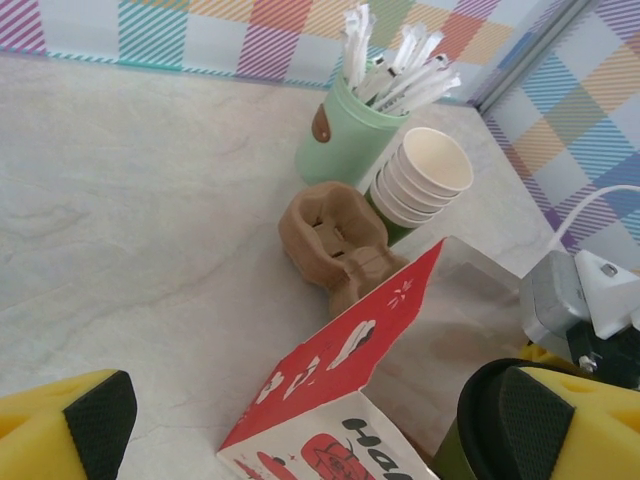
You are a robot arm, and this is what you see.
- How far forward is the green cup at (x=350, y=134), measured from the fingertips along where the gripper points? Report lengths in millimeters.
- 423 mm
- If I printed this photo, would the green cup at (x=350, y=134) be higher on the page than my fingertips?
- yes
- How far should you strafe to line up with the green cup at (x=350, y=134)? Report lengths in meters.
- 0.045 m to the right
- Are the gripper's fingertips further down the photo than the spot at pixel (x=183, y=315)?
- yes
